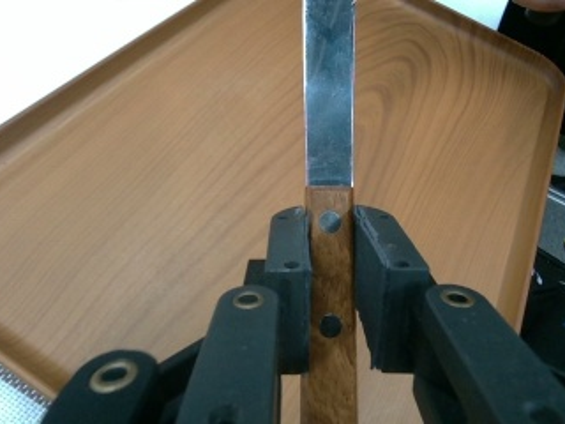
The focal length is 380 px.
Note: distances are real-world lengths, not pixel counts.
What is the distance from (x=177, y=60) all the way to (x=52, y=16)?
0.310ft

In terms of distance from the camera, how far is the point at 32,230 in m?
0.185

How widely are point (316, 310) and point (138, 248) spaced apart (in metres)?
0.123

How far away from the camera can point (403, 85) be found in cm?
28.1

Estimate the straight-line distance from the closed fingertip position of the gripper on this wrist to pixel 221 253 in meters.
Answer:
0.092

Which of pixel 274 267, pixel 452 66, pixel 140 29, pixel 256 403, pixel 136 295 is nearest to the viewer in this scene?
pixel 256 403

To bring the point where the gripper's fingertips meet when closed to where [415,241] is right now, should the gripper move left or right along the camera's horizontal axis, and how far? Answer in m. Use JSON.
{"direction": "right", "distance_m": 0.061}

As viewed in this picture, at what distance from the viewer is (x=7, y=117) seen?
0.221m

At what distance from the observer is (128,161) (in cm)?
21.2

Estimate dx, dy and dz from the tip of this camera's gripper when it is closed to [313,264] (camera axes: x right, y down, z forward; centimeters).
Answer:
(-0.7, 0.5, -1.8)

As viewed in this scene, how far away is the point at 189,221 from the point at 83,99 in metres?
0.104

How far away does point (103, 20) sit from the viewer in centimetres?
27.6

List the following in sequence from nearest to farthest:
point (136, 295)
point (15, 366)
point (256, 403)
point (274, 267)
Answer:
point (256, 403) → point (274, 267) → point (15, 366) → point (136, 295)

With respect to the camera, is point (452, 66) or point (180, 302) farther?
point (452, 66)

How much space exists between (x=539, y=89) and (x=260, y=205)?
0.855 feet

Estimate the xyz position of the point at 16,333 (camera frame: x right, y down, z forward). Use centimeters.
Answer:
(-10.9, 5.0, 16.1)

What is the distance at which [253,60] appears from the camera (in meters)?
0.271

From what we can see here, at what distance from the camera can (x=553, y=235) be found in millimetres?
944

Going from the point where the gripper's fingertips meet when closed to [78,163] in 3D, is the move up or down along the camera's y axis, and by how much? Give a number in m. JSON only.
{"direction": "up", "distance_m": 0.033}

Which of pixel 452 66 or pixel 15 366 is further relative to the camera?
pixel 452 66

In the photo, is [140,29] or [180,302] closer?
[180,302]

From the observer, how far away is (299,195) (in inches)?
8.55

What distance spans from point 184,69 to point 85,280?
15.0 cm

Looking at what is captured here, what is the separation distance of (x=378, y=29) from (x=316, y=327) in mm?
294

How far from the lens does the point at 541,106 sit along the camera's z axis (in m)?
0.293

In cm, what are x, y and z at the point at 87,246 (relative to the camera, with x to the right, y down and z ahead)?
(-9.2, 1.6, 18.4)

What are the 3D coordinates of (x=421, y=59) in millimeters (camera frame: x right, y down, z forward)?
(111, -122, 301)
